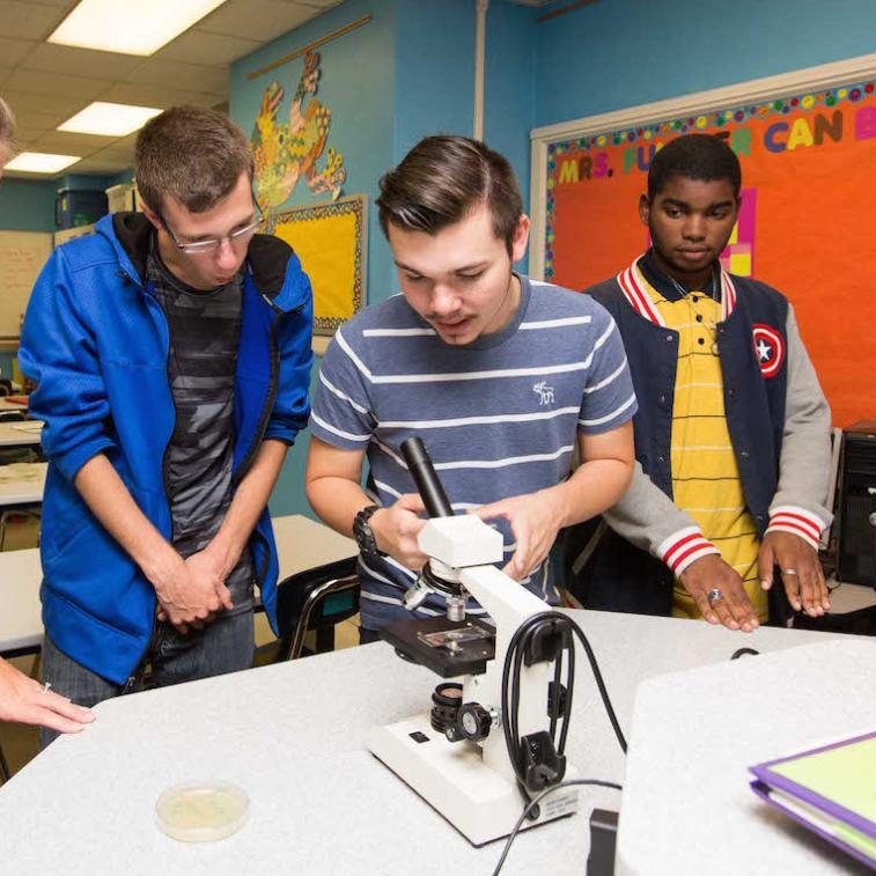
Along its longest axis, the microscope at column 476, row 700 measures 0.38 m.
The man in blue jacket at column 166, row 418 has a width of 0.41 m.
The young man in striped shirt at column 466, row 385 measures 0.42 m across.
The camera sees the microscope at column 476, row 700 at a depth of 1.07 m.
